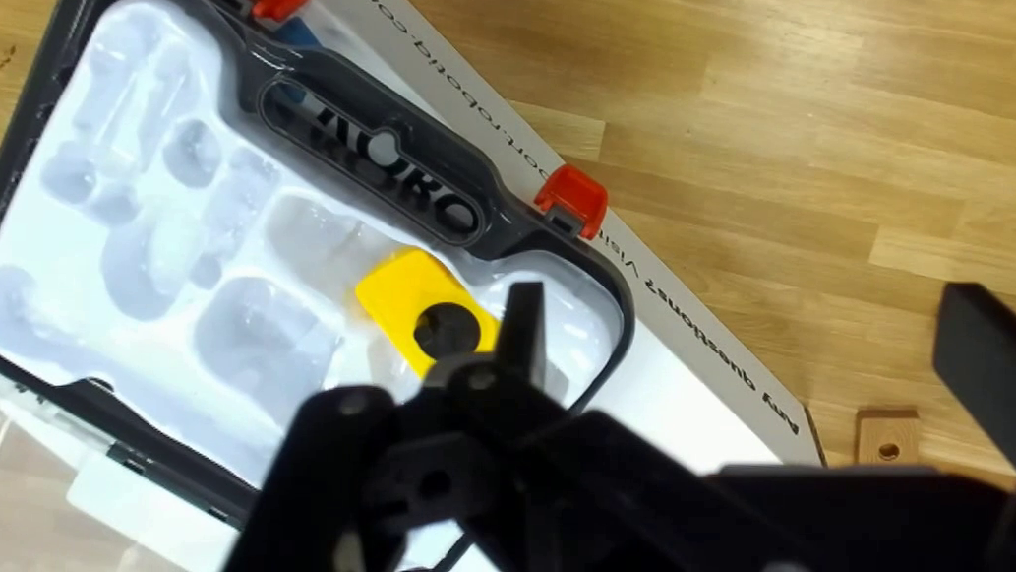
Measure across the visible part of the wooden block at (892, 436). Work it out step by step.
Physical size ≈ 4.4 cm
Edge pixels: (856, 436), (919, 436)
Size in the image = 919 − 856 = 63 px
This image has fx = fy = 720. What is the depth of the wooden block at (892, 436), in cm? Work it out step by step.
Distance = focal length × physical size ÷ size in the image = 720 × 4.4 ÷ 63 = 50.3 cm
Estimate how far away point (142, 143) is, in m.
0.324
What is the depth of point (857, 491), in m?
0.092
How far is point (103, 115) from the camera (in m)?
0.322
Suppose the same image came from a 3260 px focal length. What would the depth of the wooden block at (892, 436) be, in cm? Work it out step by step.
Distance = focal length × physical size ÷ size in the image = 3260 × 4.4 ÷ 63 = 227.7 cm
